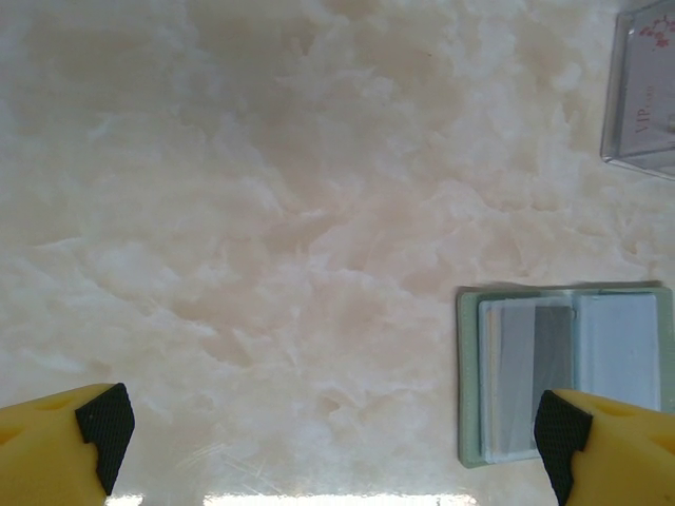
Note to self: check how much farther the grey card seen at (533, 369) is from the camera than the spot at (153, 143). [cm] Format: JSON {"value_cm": 3.5}
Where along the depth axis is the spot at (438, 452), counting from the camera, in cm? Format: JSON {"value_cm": 24.5}
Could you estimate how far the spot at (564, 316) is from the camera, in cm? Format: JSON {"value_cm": 26.1}
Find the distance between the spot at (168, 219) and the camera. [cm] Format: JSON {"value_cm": 21.8}
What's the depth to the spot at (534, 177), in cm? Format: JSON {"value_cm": 26.5}
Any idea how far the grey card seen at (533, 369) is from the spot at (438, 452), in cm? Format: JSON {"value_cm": 7.7}
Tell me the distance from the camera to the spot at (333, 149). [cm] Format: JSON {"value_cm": 23.8}
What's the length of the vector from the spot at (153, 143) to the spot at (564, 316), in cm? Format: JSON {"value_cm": 26.4}
